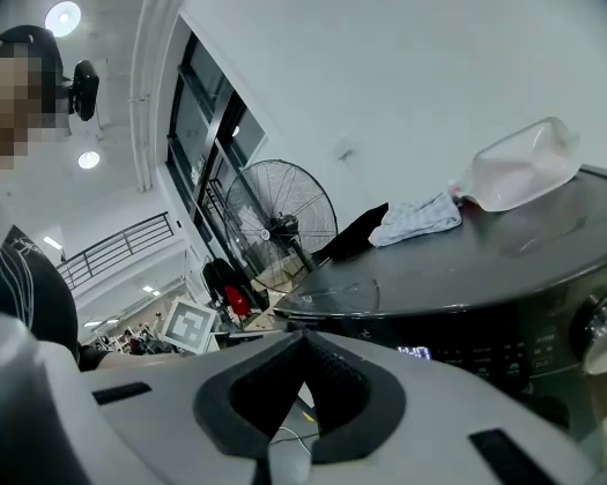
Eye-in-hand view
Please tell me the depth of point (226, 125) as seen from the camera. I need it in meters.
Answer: about 1.788 m
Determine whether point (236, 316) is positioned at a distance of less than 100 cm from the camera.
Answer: no
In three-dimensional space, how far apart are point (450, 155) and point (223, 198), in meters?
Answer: about 2.804 m
